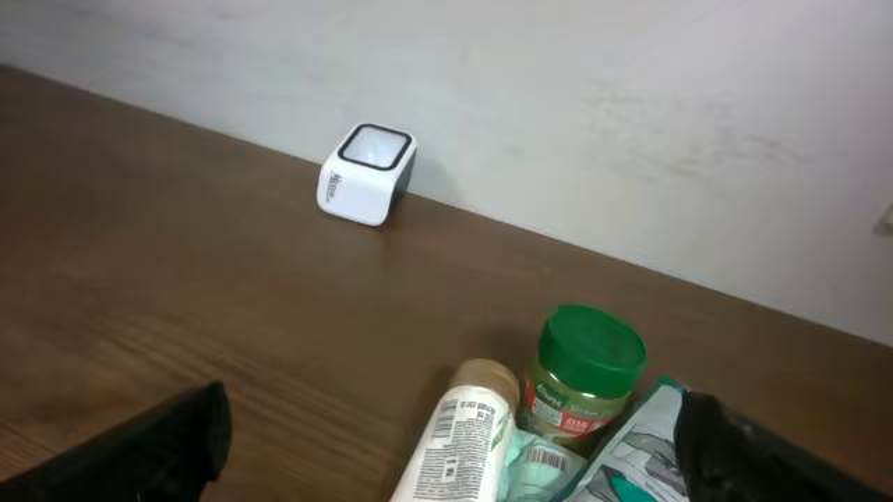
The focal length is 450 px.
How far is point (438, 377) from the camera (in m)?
0.350
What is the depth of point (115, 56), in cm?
71.8
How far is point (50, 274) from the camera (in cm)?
35.8
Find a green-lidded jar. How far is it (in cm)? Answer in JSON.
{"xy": [583, 370], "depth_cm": 26.7}
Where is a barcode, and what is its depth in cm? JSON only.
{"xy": [448, 410], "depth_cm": 26.8}
